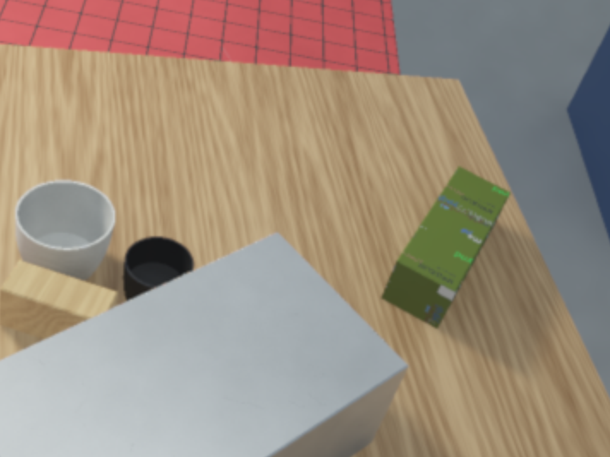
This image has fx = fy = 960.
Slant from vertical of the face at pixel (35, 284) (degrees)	90 degrees
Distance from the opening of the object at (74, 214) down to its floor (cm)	3.3cm
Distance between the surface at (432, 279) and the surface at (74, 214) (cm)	19.7cm
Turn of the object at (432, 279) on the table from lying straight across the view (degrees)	62 degrees
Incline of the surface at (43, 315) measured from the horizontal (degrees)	90 degrees
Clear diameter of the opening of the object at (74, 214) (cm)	4.7cm
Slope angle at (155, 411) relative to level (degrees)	0 degrees
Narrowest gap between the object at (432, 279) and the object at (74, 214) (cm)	15.3cm
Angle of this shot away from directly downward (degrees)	46 degrees
